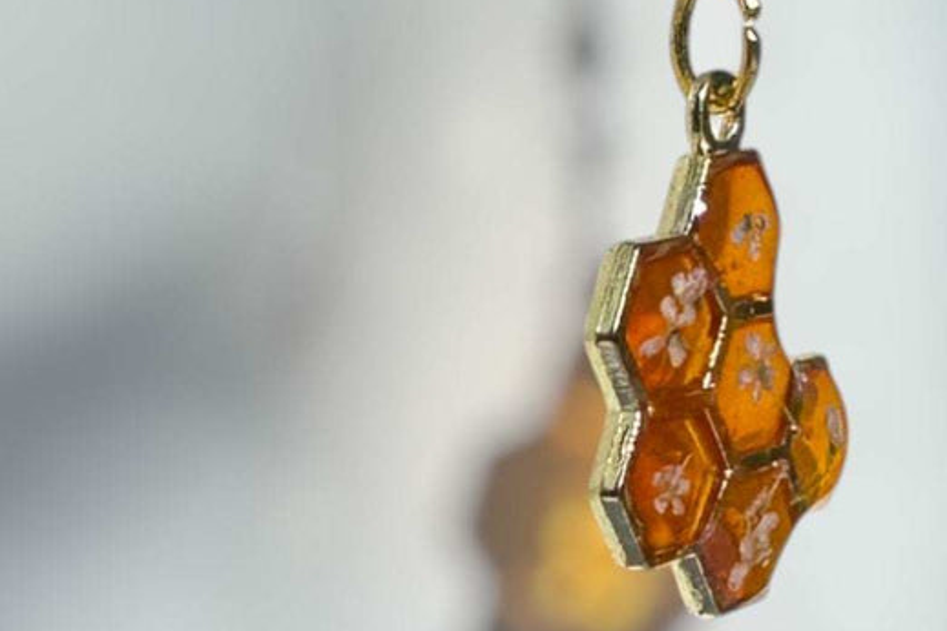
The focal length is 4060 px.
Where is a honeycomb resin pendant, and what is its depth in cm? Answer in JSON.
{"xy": [707, 394], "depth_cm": 16.4}
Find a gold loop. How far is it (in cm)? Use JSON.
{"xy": [688, 11], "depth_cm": 17.4}
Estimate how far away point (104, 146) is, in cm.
17.7
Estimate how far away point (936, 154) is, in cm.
20.3
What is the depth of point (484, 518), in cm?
19.4
